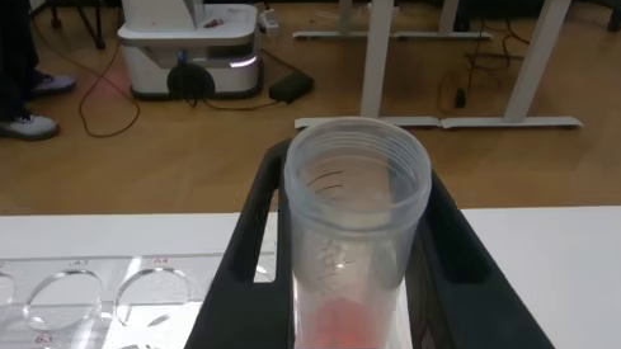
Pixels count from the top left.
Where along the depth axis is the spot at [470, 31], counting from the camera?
Estimated at 252.7 centimetres.

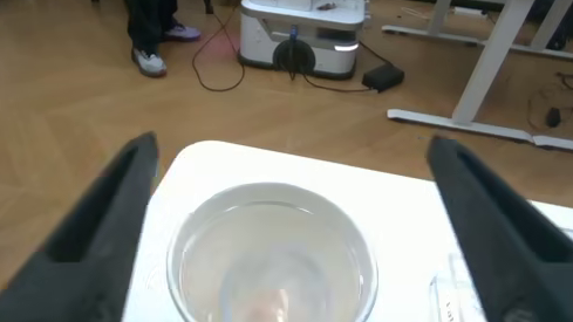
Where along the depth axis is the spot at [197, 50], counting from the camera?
Estimated at 194.2 centimetres.

